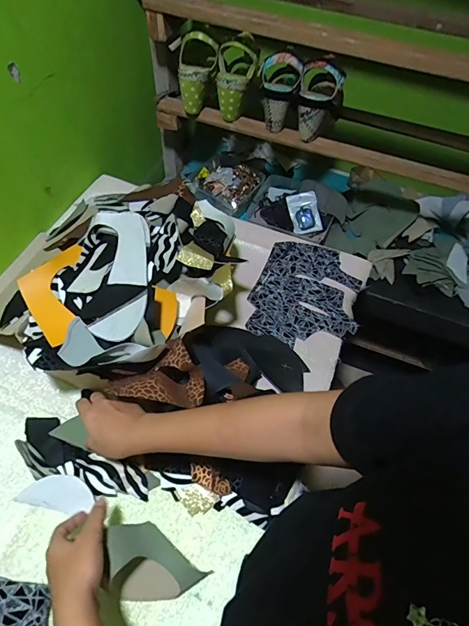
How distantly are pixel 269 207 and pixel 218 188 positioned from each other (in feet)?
0.453

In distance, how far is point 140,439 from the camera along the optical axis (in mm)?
462

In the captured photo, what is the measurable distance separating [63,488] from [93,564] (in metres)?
0.171

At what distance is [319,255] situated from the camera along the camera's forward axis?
76.5 centimetres

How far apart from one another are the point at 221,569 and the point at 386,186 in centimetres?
91.3

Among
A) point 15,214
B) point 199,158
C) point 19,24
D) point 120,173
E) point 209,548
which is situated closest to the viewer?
point 209,548

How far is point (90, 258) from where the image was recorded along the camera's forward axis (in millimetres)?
592

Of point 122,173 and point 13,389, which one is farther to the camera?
point 122,173

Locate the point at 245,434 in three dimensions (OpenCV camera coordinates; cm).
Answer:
(1.1, 12.3, 40.0)

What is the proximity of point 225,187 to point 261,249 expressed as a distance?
274 millimetres

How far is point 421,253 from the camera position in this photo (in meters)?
0.937

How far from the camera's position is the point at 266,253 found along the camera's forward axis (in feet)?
2.541

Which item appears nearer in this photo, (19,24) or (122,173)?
(19,24)

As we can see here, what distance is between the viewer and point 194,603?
47.4 cm

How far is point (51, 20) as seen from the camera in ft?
2.032

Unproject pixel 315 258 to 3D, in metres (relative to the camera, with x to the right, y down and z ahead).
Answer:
(0.158, -0.107, 0.764)

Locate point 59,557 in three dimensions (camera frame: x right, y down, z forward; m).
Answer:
(-0.176, 0.246, 0.395)

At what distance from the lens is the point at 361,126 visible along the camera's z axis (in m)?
0.882

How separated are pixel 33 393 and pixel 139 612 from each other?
337 millimetres

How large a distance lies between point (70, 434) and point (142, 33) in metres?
0.761

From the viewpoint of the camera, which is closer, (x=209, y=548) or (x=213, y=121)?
(x=209, y=548)

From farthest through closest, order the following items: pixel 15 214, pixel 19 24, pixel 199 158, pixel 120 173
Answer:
pixel 199 158 → pixel 120 173 → pixel 15 214 → pixel 19 24

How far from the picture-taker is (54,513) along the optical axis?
0.512 meters
